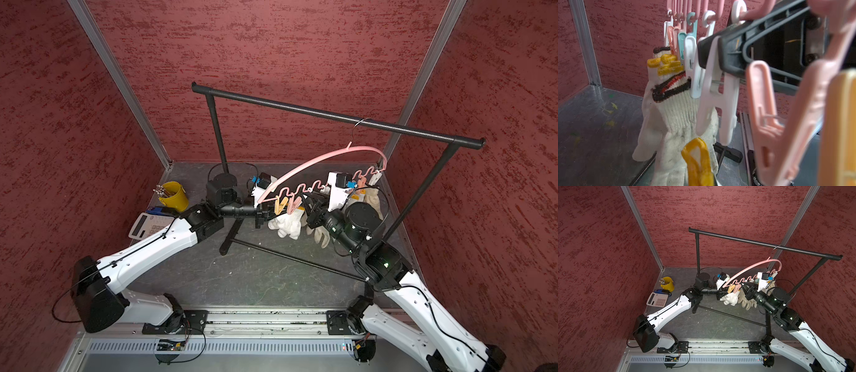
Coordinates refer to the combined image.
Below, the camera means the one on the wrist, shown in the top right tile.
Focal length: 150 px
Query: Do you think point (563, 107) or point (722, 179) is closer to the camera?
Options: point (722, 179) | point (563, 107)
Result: point (722, 179)
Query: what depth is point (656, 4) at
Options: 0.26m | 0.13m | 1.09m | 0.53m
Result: 0.53m
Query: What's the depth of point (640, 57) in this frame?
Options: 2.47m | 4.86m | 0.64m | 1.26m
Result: 0.64m
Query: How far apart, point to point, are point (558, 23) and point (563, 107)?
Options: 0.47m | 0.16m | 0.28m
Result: 0.28m
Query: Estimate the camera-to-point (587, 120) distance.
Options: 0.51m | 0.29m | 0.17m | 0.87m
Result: 0.51m
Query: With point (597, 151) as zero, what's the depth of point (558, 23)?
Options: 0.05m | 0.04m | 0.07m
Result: 0.07m
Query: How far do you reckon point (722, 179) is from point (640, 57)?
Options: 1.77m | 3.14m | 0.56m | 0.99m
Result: 0.56m
